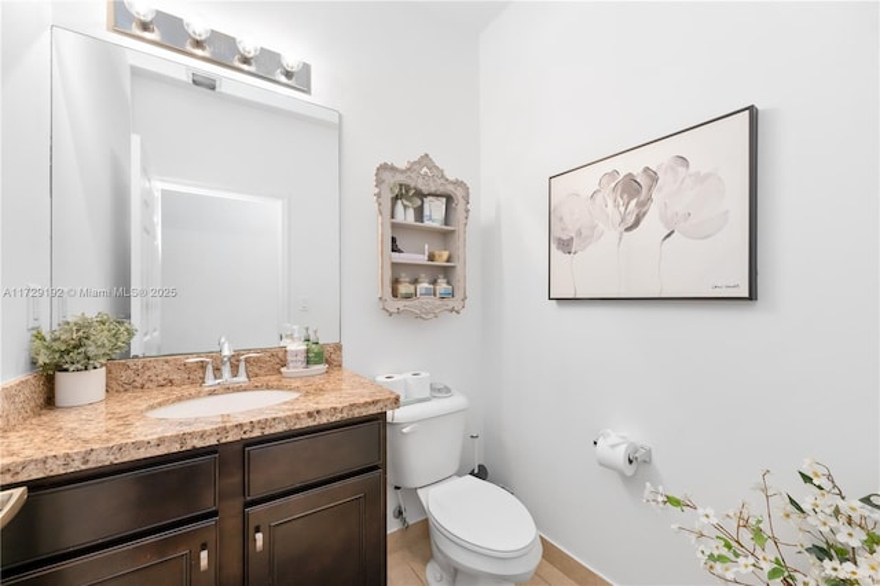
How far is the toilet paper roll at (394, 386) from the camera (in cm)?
172.0
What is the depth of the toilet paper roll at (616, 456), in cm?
141.0
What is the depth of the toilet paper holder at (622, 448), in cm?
141.4
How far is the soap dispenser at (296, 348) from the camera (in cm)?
155.5
